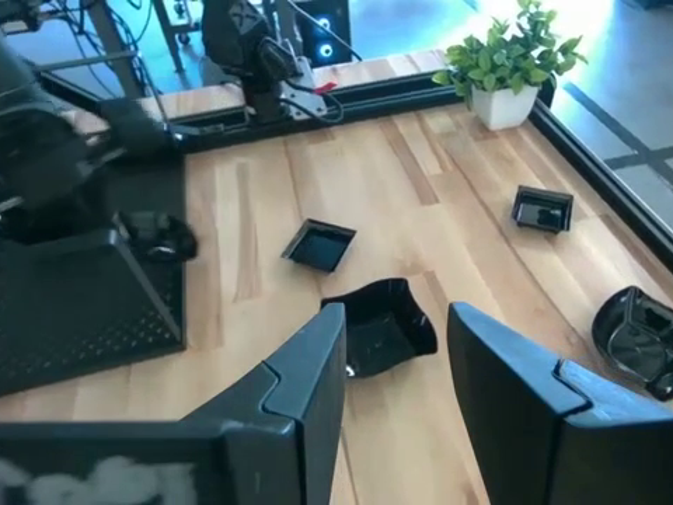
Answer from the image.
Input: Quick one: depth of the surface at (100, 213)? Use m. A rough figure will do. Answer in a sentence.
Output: The surface at (100, 213) has a depth from the camera of 0.42 metres.
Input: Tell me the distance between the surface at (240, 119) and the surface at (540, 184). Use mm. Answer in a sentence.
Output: As the crow flies, the surface at (240, 119) to the surface at (540, 184) is 427 millimetres.
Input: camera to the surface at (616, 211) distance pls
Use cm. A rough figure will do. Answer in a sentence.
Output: The surface at (616, 211) is at a depth of 50 centimetres.
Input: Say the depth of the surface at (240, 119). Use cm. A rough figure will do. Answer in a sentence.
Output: The depth of the surface at (240, 119) is 68 centimetres.
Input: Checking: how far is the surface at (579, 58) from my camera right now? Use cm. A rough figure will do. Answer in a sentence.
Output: The distance from the camera to the surface at (579, 58) is 55 centimetres.
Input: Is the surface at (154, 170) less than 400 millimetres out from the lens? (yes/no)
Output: No
